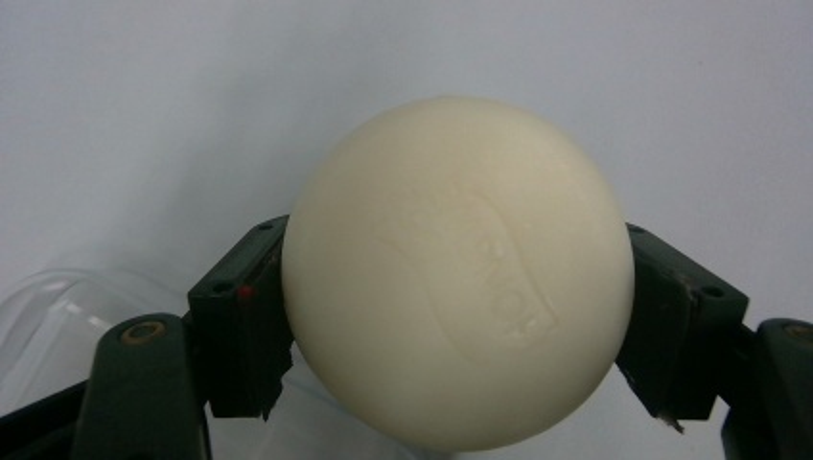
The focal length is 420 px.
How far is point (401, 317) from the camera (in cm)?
6.9
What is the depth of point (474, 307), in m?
0.068
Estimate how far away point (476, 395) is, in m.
0.068
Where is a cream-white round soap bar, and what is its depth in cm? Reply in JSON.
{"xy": [459, 255], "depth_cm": 6.8}
